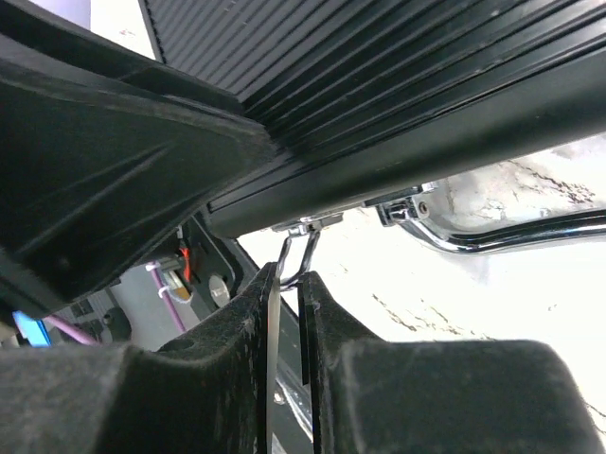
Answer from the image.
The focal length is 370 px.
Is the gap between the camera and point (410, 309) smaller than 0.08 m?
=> no
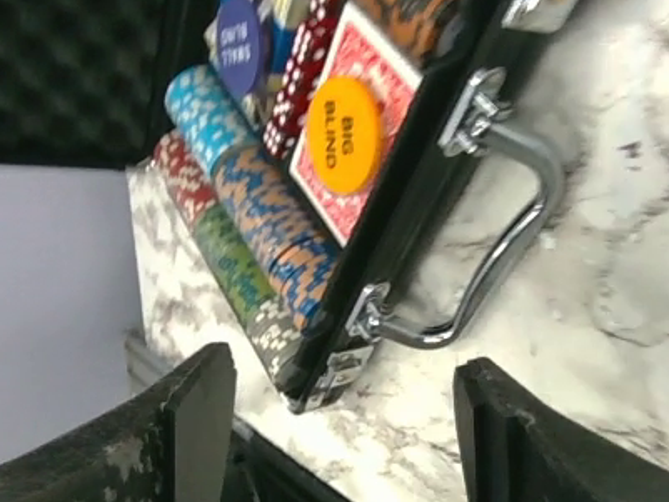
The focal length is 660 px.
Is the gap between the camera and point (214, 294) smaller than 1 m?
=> yes
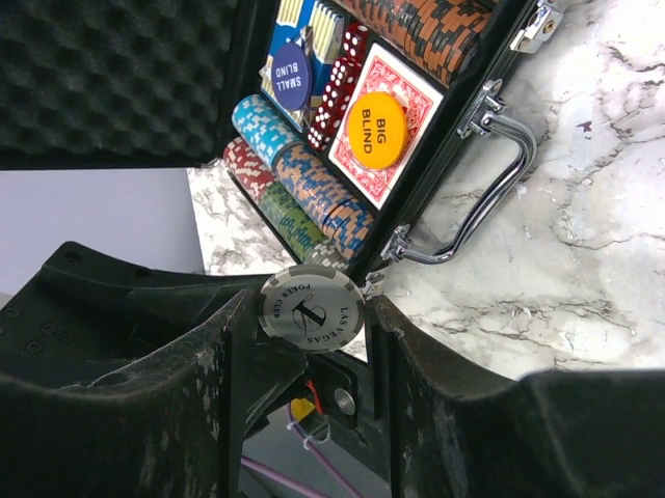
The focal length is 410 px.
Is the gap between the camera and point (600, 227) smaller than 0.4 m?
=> yes
